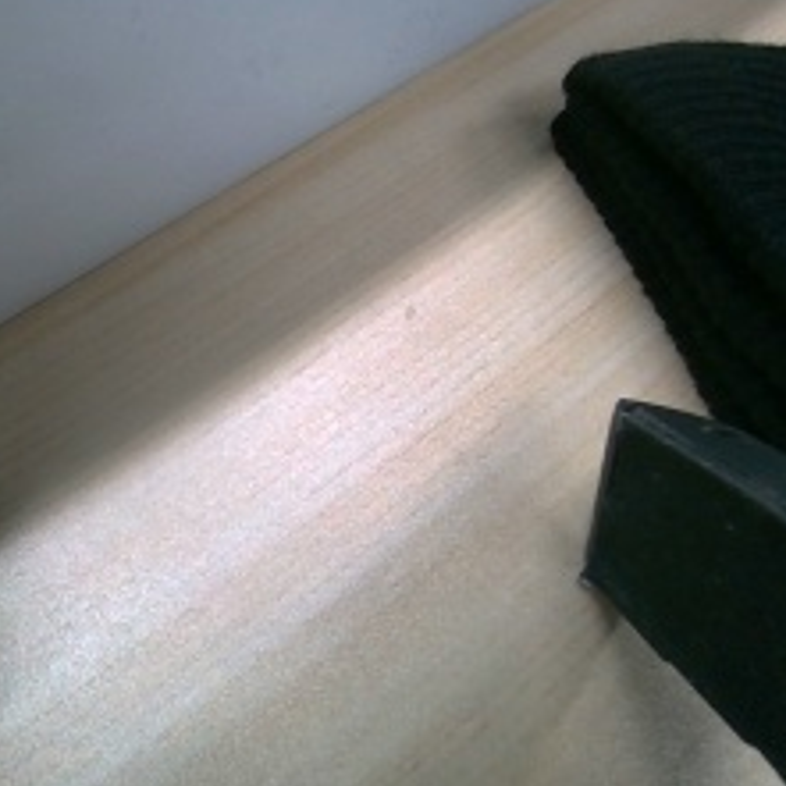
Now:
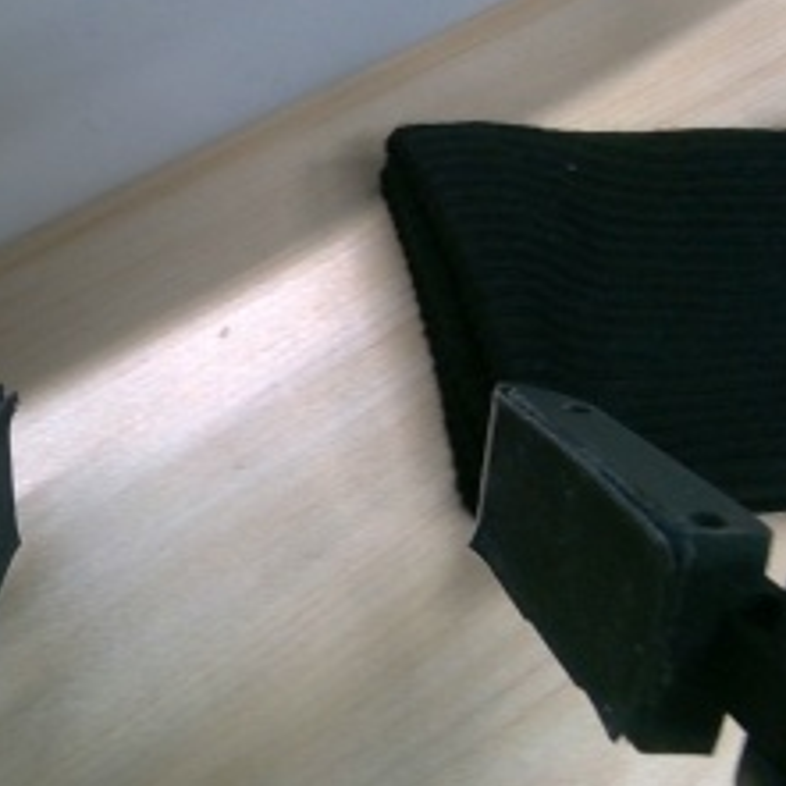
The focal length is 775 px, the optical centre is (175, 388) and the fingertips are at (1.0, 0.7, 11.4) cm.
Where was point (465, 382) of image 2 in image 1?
[739, 326]
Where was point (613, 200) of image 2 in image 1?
out of view
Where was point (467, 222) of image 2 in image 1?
[704, 138]
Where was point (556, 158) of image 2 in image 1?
[777, 69]
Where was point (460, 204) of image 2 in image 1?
[689, 120]
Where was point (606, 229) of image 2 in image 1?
out of view
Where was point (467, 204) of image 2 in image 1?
[698, 120]
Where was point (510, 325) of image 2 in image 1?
out of view
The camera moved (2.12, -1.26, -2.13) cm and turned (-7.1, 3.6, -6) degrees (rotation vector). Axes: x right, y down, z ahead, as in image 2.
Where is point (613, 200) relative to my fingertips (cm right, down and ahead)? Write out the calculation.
Same point in image 1: out of view, so can't triangulate
Estimated depth ~ 15.0 cm
Right of the camera = (x - centre x) * depth / focal length = (613 - 175) * 15.0 / 775 = 8.5 cm
Down from the camera = (y - centre y) * depth / focal length = (200 - 388) * 15.0 / 775 = -3.6 cm
From the fingertips = (right, down, depth) - fingertips = (8.5, -3.6, 15.0) - (1.0, 0.7, 11.4) = (7.5, -4.3, 3.6) cm
Would closing now pinch that exact spot? no
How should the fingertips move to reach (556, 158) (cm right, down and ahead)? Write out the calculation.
Same point in image 1: (777, 69)
Lens distortion: small
With the camera's turn undone = (777, 69) rotated by (7.1, -3.6, 6) degrees = (767, 34)
Disparity in x = 767 - 556 = 211 px
Pixels from centre = 767 - 175 = 592 px
Depth = (focal length * move right - pixels from centre * move ahead) / disparity = (775 * 2.12 - 592 * (-2.13)) / 211 = (1643 - (-1260.96)) / 211 = 2903.96 / 211 = 13.8 cm
Right of the camera = (x - centre x) * depth / focal length = (556 - 175) * 13.8 / 775 = 6.8 cm
Down from the camera = (y - centre y) * depth / focal length = (158 - 388) * 13.8 / 775 = -4.1 cm
From the fingertips = (right, down, depth) - fingertips = (6.8, -4.1, 13.8) - (1.0, 0.7, 11.4) = (5.8, -4.8, 2.4) cm
Would closing now pinch that exact spot? no
